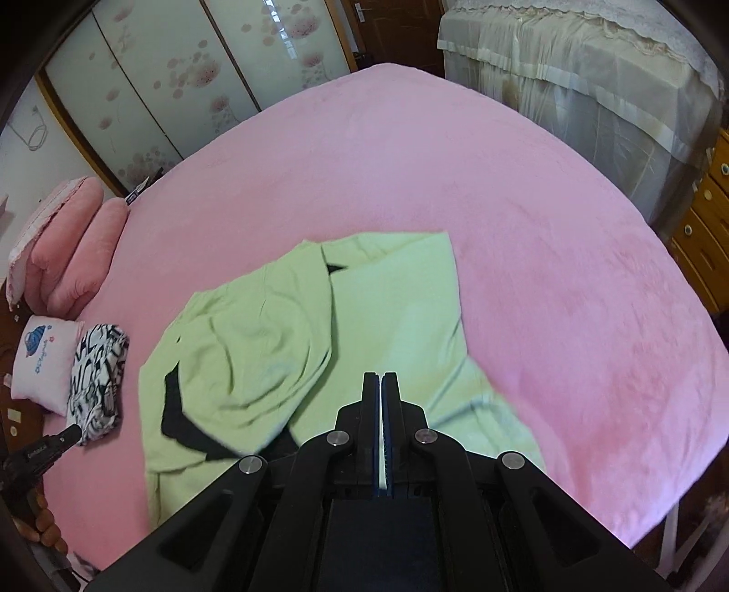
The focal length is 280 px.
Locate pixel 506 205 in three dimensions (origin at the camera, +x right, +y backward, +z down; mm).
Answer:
(214, -393, -169)

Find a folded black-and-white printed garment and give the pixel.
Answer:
(98,378)

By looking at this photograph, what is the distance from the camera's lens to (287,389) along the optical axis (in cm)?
30.2

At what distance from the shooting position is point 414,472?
0.070 metres

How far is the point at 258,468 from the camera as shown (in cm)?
6.4

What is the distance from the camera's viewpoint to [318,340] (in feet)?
1.057

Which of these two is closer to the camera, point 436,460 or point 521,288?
point 436,460

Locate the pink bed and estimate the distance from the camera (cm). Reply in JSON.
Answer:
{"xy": [546, 227], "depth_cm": 35.5}

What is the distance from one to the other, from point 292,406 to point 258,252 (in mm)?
313

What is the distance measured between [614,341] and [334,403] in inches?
13.96

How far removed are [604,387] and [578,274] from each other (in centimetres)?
15.9

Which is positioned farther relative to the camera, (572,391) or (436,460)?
(572,391)

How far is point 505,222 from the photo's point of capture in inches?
14.94

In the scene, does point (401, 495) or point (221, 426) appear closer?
point (401, 495)

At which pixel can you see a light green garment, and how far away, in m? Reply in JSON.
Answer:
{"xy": [255, 355], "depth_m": 0.338}

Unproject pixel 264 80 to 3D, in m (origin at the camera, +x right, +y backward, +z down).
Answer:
(-0.871, -1.544, -1.829)

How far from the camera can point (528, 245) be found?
0.352 metres

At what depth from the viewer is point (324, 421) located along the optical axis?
280 millimetres

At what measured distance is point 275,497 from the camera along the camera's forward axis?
6.2cm

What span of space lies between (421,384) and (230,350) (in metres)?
0.257
